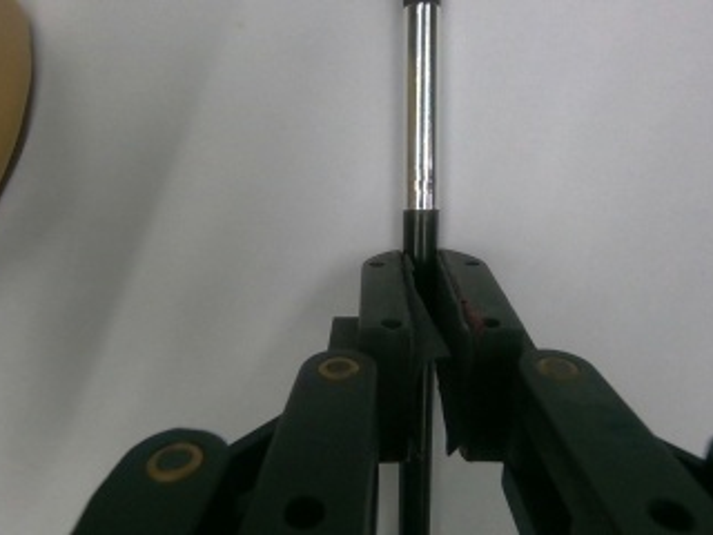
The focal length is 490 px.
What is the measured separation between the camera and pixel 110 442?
11.6cm

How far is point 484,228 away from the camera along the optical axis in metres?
0.104

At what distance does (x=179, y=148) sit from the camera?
0.347ft

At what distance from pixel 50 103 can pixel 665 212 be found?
0.135 metres

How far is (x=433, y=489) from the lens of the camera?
10.6cm

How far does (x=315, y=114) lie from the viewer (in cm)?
10.3

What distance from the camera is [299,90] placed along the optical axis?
0.337ft

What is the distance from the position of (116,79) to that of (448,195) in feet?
0.246

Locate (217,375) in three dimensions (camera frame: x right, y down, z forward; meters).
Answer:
(-0.032, 0.025, 0.113)

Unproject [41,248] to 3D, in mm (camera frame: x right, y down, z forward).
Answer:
(-71, -4, 111)

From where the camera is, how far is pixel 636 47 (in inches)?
3.85

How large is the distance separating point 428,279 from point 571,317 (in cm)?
3.5

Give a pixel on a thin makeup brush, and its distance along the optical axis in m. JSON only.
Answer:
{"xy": [417, 123], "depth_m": 0.101}

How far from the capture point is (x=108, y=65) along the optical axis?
0.341 ft

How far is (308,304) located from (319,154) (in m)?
0.033
